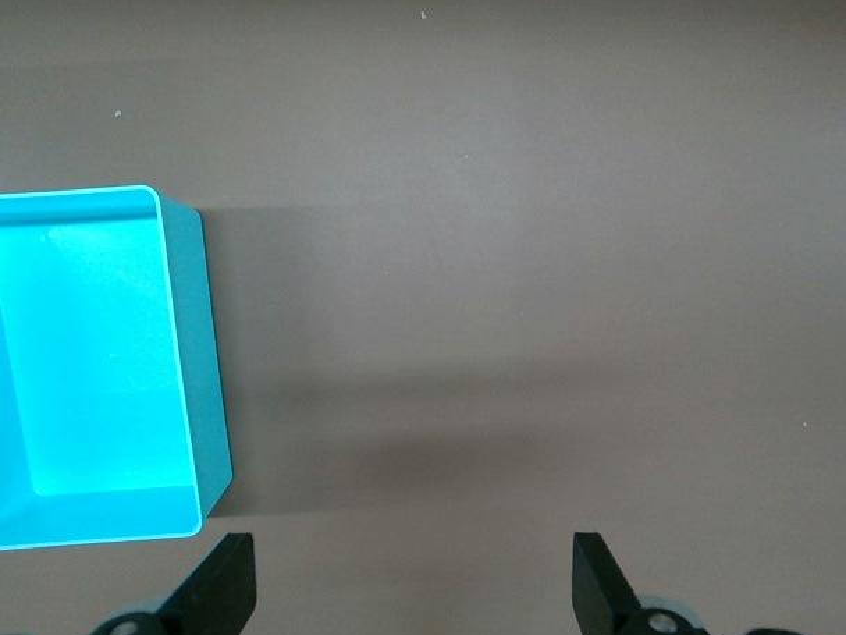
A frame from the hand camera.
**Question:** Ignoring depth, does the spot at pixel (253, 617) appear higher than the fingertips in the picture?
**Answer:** No.

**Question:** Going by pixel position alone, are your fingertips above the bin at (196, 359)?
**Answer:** No.

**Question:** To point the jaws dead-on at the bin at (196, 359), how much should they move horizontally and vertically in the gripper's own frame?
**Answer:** 23.1cm to the left and 1.0cm up.

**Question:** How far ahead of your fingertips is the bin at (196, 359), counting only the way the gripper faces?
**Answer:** 34.9cm.

